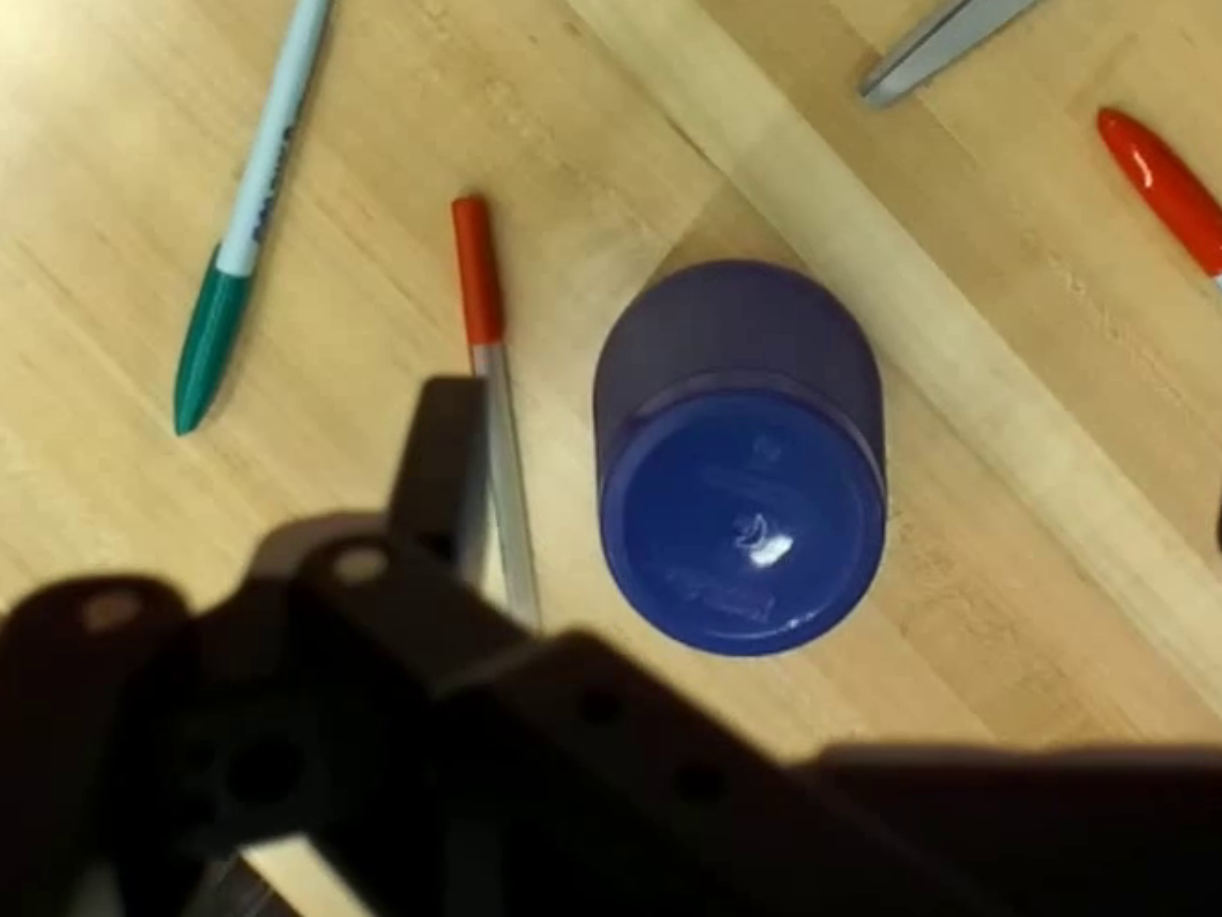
Prompt: Assuming the lens faces north, is the blue cup east or west of the red-capped marker at [1160, 176]?
Response: west

Prompt: If a scanner swept across the photo starting from its left edge, which would it reach first, the green marker at [222, 296] or the blue cup?
Response: the green marker

Prompt: Does moving the red-capped marker at [1160, 176] a short way to the left in the image take it farther from the green marker at [222, 296]?
Response: no

